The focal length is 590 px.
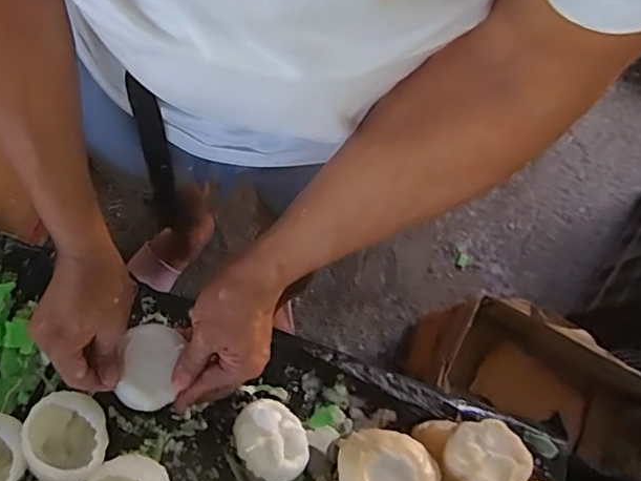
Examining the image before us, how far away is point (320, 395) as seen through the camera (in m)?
0.60

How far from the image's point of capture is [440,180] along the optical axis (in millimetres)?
400

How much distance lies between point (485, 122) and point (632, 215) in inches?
54.26

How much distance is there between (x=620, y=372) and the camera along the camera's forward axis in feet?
3.89

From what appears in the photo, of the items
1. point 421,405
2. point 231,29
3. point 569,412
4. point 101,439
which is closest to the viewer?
point 231,29

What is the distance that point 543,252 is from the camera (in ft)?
5.14

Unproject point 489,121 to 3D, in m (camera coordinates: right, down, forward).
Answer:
(0.096, -0.071, 0.378)

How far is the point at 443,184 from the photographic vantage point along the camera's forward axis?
400 millimetres

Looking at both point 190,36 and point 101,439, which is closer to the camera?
point 190,36

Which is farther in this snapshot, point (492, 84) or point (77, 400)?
point (77, 400)

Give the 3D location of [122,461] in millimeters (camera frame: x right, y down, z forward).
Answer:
(-174, 193, 491)

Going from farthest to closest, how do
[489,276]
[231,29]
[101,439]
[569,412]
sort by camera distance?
1. [489,276]
2. [569,412]
3. [101,439]
4. [231,29]

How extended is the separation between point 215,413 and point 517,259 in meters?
1.12

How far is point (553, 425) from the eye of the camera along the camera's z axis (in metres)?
0.67

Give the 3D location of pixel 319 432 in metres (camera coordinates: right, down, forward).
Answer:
(-0.006, 0.185, 0.584)

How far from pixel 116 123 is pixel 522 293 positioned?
117.8 cm

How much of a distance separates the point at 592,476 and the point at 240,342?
432 millimetres

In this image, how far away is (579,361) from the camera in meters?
1.24

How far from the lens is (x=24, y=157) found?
0.39 m

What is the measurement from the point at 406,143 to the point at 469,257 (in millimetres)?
1160

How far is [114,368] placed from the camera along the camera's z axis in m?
0.49

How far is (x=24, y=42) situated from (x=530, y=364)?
1091mm

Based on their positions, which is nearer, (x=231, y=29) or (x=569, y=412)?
(x=231, y=29)
